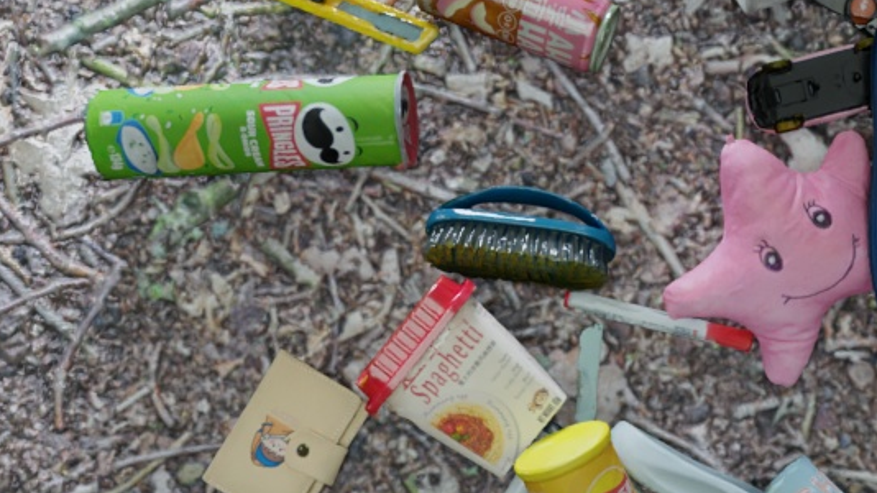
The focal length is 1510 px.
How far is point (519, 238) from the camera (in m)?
1.095
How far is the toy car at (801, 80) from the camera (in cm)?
112.9
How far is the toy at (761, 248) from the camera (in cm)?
109.9
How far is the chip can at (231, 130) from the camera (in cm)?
112.2
